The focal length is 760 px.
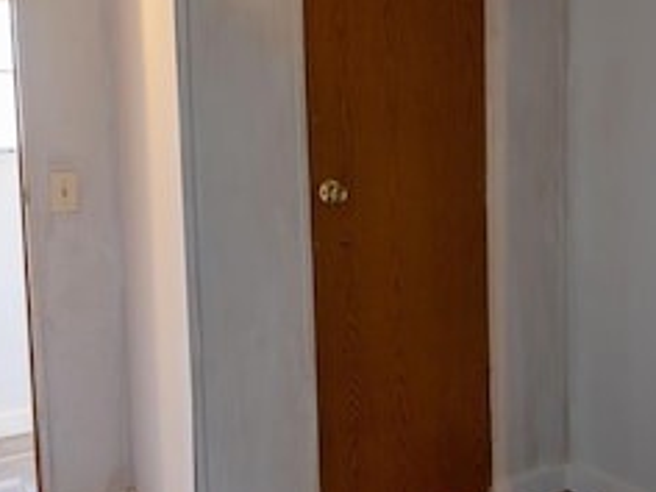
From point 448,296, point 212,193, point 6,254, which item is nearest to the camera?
point 212,193

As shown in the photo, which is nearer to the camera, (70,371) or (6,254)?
(70,371)

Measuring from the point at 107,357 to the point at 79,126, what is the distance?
29.2 inches

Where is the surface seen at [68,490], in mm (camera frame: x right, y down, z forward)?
(-804, 752, 2470)

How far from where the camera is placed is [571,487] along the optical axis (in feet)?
8.43

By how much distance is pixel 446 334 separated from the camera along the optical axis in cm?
229

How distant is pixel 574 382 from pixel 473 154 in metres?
0.86

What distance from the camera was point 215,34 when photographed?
6.03 feet

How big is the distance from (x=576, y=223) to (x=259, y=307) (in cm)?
110

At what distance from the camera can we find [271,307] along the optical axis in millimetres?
1996

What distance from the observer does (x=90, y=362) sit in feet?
8.14

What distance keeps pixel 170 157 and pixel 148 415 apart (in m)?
0.83

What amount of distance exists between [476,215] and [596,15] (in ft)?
2.37

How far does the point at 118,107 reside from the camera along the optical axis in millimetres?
2357

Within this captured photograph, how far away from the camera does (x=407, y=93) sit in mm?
2125

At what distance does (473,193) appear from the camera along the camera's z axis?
89.8 inches

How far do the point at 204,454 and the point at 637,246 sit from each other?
4.49 ft

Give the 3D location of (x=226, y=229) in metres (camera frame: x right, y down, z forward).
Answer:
(-0.25, -0.05, 1.92)

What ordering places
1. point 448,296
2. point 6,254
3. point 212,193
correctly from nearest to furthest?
point 212,193 < point 448,296 < point 6,254

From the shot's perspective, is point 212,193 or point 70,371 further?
point 70,371

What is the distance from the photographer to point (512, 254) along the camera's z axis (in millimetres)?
2371

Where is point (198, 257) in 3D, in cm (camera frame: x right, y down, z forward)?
(-31, 2, 190)

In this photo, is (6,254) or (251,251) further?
(6,254)
